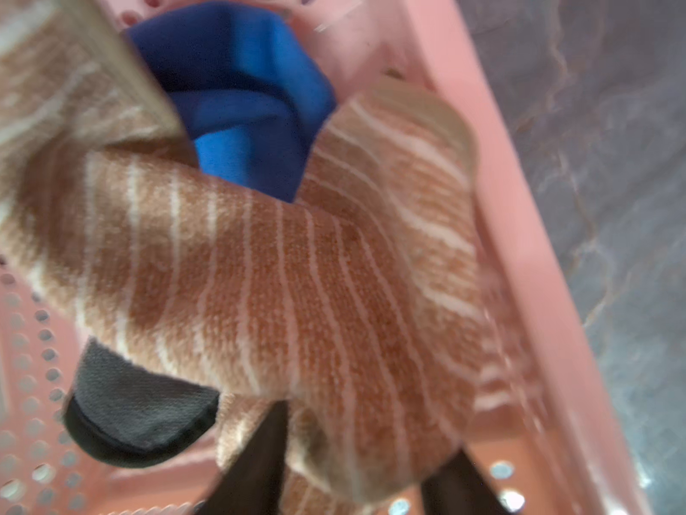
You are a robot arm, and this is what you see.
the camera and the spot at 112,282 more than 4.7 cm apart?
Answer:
yep
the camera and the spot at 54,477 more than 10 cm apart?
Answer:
yep
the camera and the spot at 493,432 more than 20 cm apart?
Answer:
nope
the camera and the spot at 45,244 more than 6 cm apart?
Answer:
yep
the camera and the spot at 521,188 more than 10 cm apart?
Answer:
nope
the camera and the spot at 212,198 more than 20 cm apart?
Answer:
nope
